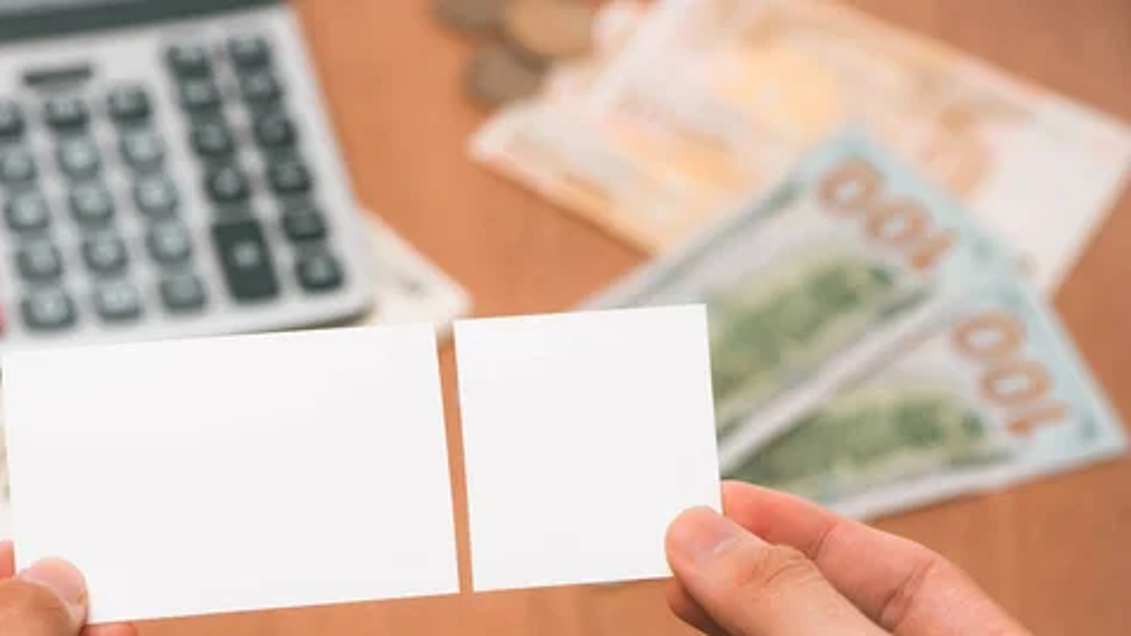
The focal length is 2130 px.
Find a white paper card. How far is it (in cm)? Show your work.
Location: (233, 468)
Edges: (10, 468), (446, 473)
Size in pixels = sqrt((446 - 10)**2 + (473 - 468)**2) = 436 px
Physical size ~ 9.6 cm
Depth = focal length * physical size / size in pixels = 2130 * 9.6 / 436 = 46.9 cm
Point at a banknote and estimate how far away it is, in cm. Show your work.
Location: (814, 283)
Edges: (714, 350), (956, 202)
Size in pixels = sqrt((956 - 714)**2 + (350 - 202)**2) = 284 px
Physical size ~ 8.2 cm
Depth = focal length * physical size / size in pixels = 2130 * 8.2 / 284 = 61.5 cm
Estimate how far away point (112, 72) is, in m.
0.614
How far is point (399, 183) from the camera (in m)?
0.627
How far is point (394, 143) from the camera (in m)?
0.636
